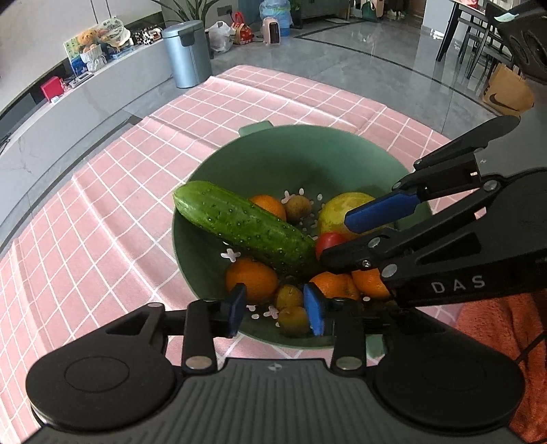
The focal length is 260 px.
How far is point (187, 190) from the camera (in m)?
0.171
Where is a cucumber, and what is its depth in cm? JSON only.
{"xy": [213, 208], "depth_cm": 17.3}
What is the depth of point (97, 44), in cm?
95.5
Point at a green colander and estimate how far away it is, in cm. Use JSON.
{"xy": [327, 162], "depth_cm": 25.0}
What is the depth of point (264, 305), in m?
0.213
